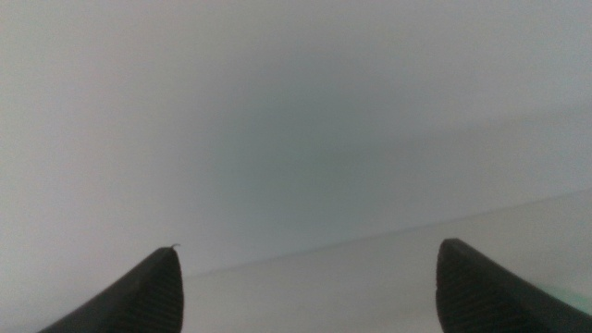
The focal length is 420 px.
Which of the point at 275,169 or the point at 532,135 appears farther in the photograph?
the point at 532,135

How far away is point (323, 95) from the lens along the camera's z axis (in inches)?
23.63

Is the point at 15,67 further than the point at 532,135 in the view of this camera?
No

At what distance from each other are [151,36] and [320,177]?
1.004 feet

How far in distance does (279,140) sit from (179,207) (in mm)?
175

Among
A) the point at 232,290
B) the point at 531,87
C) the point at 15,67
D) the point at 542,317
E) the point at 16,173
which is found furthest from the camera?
the point at 531,87

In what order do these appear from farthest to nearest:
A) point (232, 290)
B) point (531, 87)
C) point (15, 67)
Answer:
point (531, 87)
point (232, 290)
point (15, 67)

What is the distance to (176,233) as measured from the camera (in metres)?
0.625

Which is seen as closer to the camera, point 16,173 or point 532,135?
point 16,173

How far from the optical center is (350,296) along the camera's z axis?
59.5 centimetres

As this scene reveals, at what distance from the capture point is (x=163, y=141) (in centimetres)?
57.3

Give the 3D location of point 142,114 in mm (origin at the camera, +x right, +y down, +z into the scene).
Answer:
(-202, -69, 557)

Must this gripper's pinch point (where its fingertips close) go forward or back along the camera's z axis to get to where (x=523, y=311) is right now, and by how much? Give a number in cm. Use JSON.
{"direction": "back", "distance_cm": 3.9}

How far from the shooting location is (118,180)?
57.9 centimetres

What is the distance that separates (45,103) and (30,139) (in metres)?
0.053

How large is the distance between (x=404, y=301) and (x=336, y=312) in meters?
0.095

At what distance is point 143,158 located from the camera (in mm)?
576

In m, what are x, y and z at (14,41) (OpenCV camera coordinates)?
(-0.334, -0.149, 0.498)

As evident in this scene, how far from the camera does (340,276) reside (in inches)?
24.99

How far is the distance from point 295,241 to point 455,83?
1.150ft

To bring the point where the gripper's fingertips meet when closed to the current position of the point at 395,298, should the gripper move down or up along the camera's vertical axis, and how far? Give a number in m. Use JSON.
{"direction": "down", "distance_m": 0.151}

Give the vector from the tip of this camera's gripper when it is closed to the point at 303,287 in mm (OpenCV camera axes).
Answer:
(8, 148, 502)

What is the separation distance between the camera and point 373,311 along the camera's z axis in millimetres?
565

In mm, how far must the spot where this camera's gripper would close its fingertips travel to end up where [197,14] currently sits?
485

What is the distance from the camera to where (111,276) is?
2.062 feet

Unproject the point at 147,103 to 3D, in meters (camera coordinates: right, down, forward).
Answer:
(-0.195, -0.084, 0.553)

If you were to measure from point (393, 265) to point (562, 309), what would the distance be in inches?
22.93
